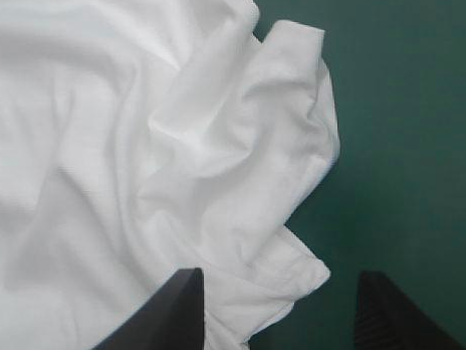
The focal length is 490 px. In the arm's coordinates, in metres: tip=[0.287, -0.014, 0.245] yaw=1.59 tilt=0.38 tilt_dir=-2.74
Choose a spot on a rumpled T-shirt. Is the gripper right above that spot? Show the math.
Rumpled T-shirt: pixel (105, 108)
Going straight down, the gripper lands at: (317, 228)
Offset right in the picture ~ -0.128 m
Offset up in the picture ~ 0.068 m
Picture right, in the arm's axes = (cos(yaw), sin(yaw)) = (cos(1.59), sin(1.59)) = (-0.019, 1.000)
Picture up, in the arm's axes = (-sin(yaw), cos(yaw)) = (-1.000, -0.019)
Move = offset right * picture right + offset up * picture up = -0.128 * (-0.019, 1.000) + 0.068 * (-1.000, -0.019) = (-0.066, -0.129) m
Goal = tip + move = (0.287, -0.014) + (-0.066, -0.129) = (0.221, -0.143) m
Distance to move = sqrt((-0.066)**2 + (-0.129)**2) = 0.145 m
Lined up (within 0.02 m)? 0.145 >= 0.02, so no
